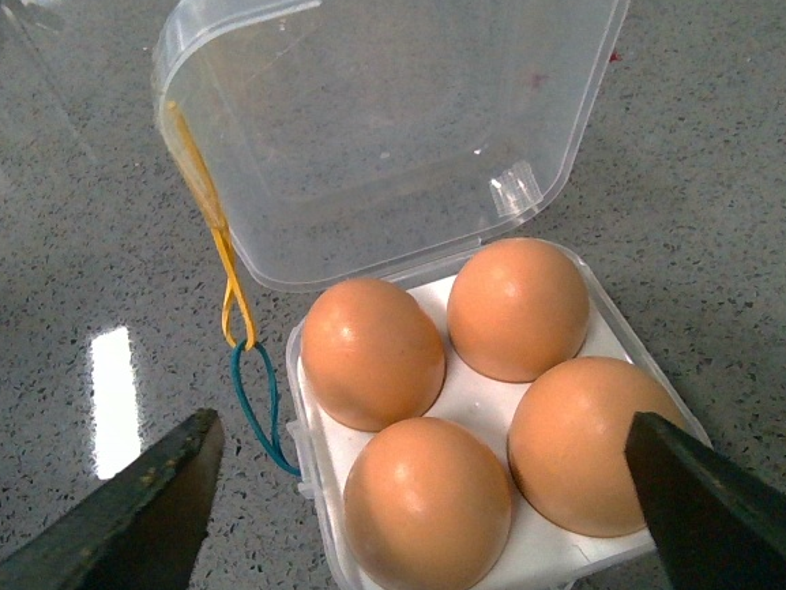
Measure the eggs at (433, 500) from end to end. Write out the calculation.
Actual size ~ 4.0 cm
Endpoints: (370, 576), (483, 441)
Size in pixels = sqrt((483 - 370)**2 + (576 - 441)**2) = 176 px
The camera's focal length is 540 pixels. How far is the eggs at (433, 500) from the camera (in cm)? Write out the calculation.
Depth = focal length * actual size / size in pixels = 540 * 4.0 / 176 = 12.3 cm
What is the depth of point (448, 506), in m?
0.114
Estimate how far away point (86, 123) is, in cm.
34.7
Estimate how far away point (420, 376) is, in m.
0.147
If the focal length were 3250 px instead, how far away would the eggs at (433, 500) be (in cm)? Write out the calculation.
Depth = focal length * actual size / size in pixels = 3250 * 4.0 / 176 = 73.9 cm
